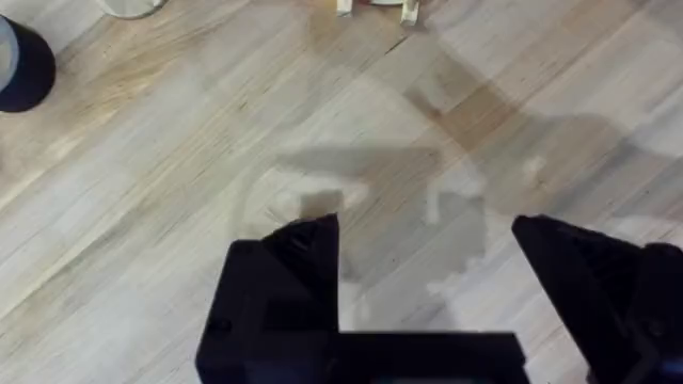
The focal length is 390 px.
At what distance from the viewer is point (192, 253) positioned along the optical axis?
1.362 feet

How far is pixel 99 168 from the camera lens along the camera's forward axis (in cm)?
41.8

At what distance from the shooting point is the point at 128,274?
416 millimetres

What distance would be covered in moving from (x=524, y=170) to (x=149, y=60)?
0.416 meters

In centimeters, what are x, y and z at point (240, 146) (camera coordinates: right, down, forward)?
(-10.5, -5.3, 41.5)

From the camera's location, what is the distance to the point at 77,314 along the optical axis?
416 millimetres

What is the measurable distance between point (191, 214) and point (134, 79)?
0.158 m

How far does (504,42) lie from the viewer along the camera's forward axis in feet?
1.350

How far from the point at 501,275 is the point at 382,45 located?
274 mm

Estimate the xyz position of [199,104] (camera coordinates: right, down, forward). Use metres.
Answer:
(-0.149, -0.099, 0.417)

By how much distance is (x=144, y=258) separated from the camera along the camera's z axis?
16.37 inches

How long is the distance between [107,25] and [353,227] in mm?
344

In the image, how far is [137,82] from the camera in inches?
16.46

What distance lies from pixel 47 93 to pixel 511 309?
0.547 m

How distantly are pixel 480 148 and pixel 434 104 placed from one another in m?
0.068

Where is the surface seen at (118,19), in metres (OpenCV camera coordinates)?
(-0.237, -0.190, 0.419)

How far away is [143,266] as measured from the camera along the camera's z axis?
0.416 meters

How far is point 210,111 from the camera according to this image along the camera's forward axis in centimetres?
41.6
